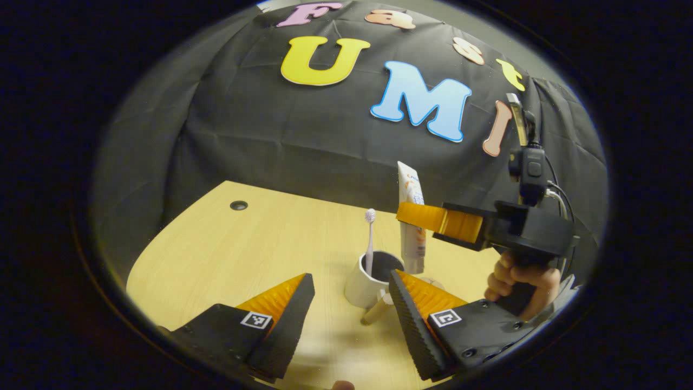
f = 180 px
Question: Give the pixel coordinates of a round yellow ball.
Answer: No round yellow ball in view, so I can't say.

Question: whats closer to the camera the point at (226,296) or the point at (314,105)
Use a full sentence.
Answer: The nearer to the camera, of the point at (226,296) and the point at (314,105), is the point at (226,296).

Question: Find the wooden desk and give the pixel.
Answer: (243,255)

